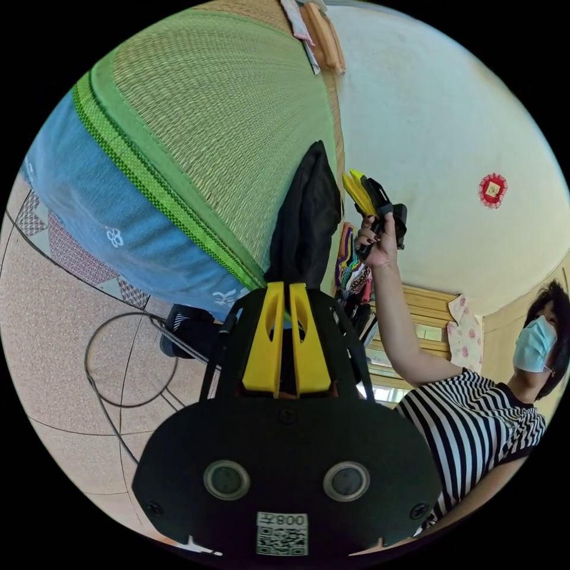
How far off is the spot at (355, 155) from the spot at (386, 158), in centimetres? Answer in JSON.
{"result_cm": 18.0}
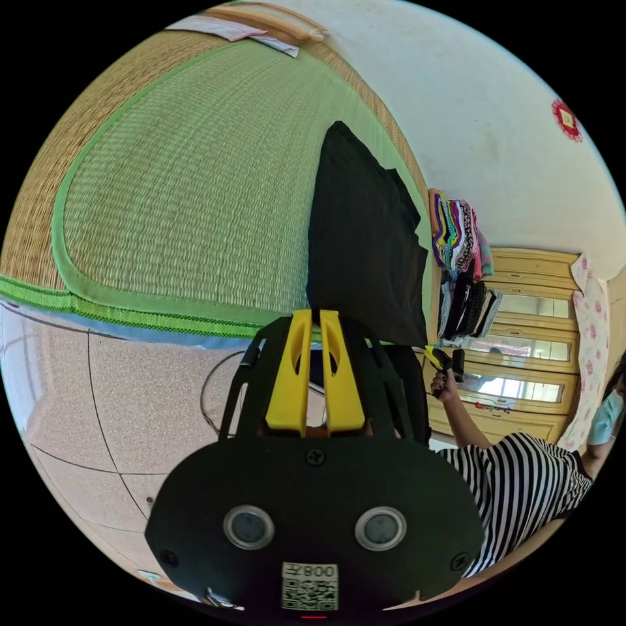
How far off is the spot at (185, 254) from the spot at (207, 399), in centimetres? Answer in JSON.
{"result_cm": 77.0}
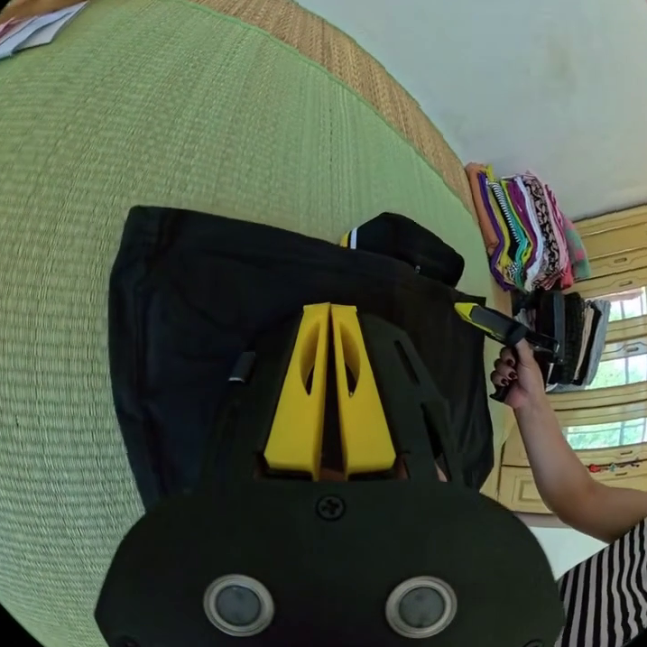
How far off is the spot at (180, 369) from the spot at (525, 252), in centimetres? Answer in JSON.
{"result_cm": 92.9}
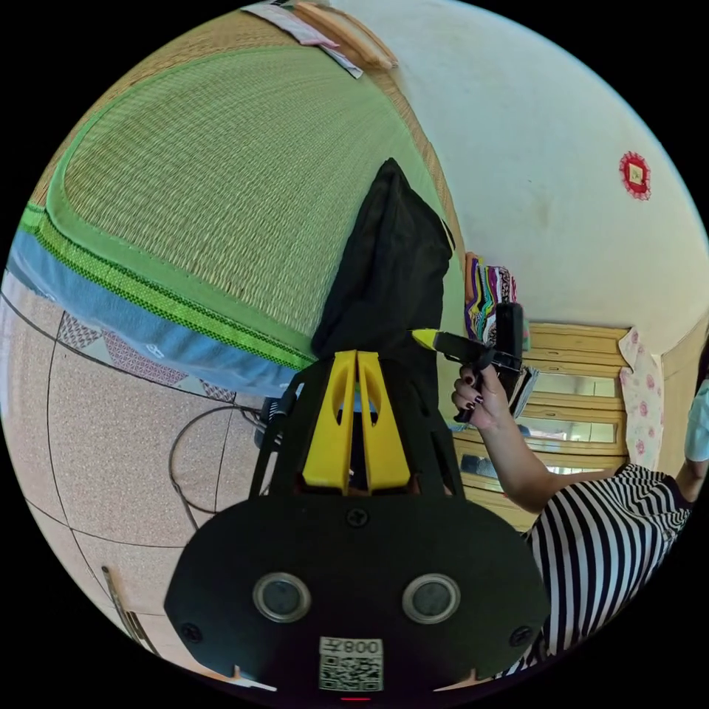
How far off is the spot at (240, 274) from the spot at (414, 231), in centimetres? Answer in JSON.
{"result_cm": 33.3}
